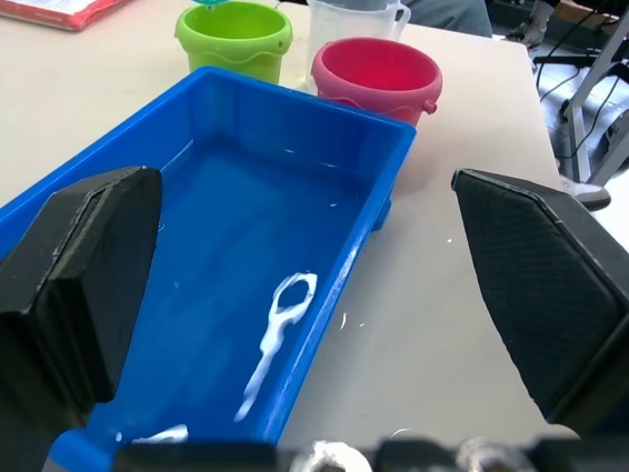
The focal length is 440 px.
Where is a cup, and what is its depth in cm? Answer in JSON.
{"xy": [223, 28], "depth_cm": 49.3}
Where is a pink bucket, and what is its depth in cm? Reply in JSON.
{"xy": [382, 77], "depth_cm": 43.7}
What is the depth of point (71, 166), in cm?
27.9
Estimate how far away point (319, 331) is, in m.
0.205
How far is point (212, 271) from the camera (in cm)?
29.3
